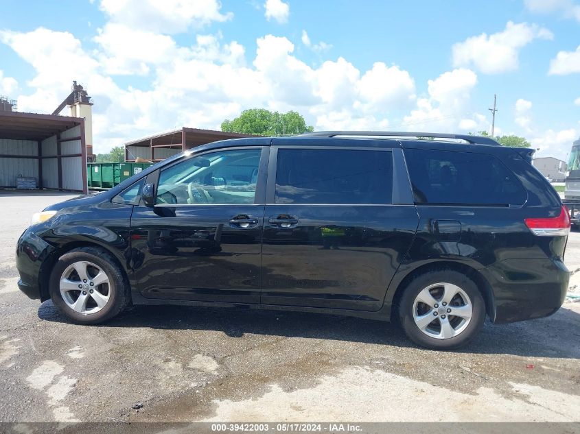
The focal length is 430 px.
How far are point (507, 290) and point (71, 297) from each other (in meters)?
4.03

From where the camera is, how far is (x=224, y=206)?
3.88 meters

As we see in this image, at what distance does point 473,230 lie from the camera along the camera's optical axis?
360cm

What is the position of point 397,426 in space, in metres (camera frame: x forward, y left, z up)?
(2.66, -0.67, -1.31)

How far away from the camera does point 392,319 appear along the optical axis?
395 cm

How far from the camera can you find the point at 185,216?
3.88m

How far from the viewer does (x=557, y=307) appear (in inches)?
145

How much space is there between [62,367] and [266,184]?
2.21m

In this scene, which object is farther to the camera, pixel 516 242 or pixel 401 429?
pixel 516 242

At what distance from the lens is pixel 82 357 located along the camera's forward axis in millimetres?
3498

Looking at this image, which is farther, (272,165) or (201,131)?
(201,131)

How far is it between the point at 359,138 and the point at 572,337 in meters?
2.88

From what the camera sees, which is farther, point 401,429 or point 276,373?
point 276,373

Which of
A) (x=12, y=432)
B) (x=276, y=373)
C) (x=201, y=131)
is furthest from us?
(x=201, y=131)

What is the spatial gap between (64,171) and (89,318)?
28691 millimetres

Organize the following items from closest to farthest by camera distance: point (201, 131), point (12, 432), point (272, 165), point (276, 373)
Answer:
1. point (12, 432)
2. point (276, 373)
3. point (272, 165)
4. point (201, 131)

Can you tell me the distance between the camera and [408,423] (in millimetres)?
2701

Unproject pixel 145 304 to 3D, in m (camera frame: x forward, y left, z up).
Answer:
(4.10, 1.38, -0.84)

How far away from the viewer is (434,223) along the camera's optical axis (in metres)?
3.63

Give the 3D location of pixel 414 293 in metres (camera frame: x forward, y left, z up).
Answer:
(3.71, -1.09, -0.67)

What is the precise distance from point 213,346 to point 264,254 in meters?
0.93

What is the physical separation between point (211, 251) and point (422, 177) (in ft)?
6.55

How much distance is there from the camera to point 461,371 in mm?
3402
